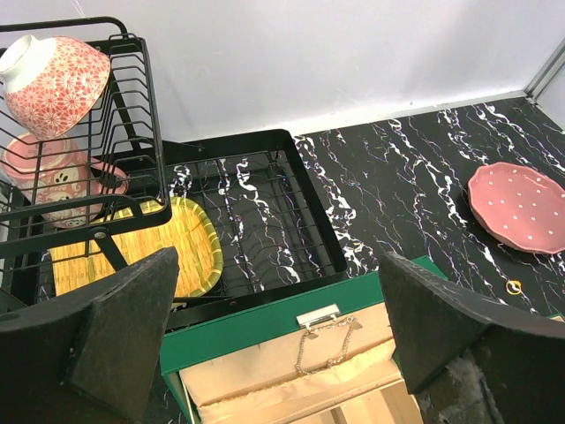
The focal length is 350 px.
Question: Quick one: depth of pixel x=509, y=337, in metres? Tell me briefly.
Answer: Close to 0.07 m.

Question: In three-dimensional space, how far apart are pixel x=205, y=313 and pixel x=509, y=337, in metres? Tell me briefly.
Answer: My estimate is 0.40 m.

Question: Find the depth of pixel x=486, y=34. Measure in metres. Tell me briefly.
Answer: Maybe 0.68 m.

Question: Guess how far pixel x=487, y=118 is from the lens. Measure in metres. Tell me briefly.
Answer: About 0.77 m.

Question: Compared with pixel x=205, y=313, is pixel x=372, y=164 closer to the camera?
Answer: no

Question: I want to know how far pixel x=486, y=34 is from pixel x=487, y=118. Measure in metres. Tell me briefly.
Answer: Around 0.18 m, point to point.

